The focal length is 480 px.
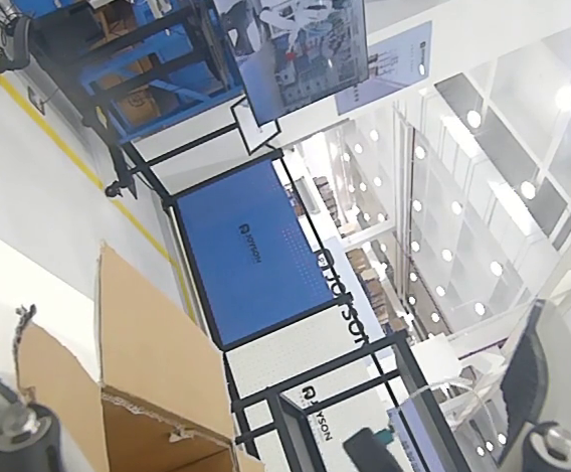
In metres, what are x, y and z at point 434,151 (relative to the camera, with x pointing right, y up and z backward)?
(2.434, 1.369, -7.934)

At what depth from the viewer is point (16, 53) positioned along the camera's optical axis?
2268mm

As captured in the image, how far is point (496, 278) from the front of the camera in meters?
8.189

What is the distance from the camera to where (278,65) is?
2985 mm

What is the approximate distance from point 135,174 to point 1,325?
345.3 centimetres

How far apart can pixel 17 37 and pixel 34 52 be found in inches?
6.72

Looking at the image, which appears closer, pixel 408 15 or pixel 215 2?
pixel 215 2

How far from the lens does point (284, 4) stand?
2704 mm

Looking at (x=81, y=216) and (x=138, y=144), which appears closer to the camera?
(x=81, y=216)

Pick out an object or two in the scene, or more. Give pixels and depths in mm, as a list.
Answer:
- box (157,392): 410 mm

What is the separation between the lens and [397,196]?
25.555 feet

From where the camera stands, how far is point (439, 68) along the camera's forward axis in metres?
4.261

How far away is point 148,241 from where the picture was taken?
11.322 feet

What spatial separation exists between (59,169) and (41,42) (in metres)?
0.643

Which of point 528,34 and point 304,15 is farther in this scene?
point 528,34

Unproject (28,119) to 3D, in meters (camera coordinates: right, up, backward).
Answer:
(-1.266, 0.573, -2.444)

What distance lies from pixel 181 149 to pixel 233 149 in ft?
1.993

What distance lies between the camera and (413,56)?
13.239ft
